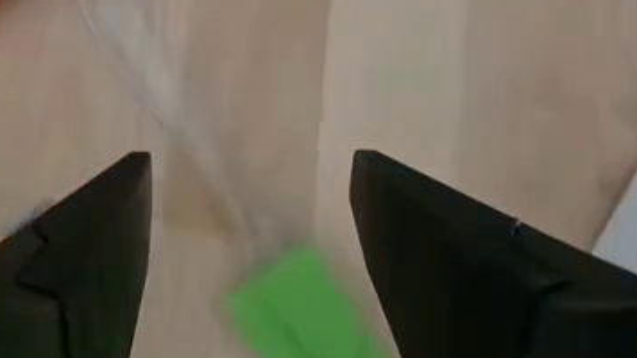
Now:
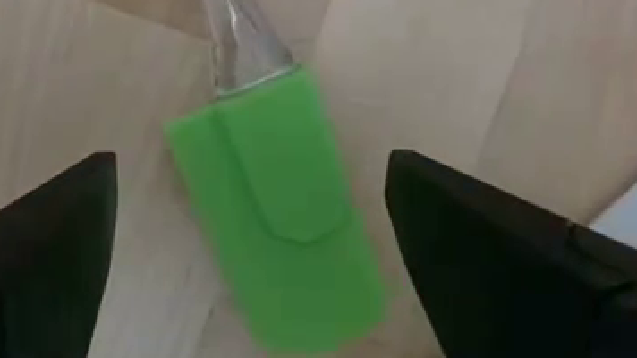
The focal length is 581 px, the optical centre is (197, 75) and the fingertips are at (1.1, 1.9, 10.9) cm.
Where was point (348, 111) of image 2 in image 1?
[347, 267]
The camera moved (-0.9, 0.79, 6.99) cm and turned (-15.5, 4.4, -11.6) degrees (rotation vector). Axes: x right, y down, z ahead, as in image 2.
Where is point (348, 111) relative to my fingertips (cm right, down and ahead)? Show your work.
Match in image 1: (347, 267)
Lens distortion: small
Without the rotation = (347, 267) rotated by (15.5, -4.4, 11.6) degrees = (270, 122)
Shift in x = 270 - 348 = -78 px
Pixels from centre = 270 - 197 = 73 px
Depth = (focal length · move right - pixels from centre · move ahead) / shift = (581 · (-0.9) - 73 · 6.99) / (-78) = (-522.9 - 510.27) / (-78) = -1033.17 / (-78) = 13.2 cm
Right of the camera = (x - centre x) · depth / focal length = (348 - 197) · 13.2 / 581 = 3.4 cm
Down from the camera = (y - centre y) · depth / focal length = (111 - 75) · 13.2 / 581 = 0.8 cm
From the fingertips = (right, down, depth) - fingertips = (3.4, 0.8, 13.2) - (1.1, 1.9, 10.9) = (2.3, -1.1, 2.3) cm
Between the fingers? no
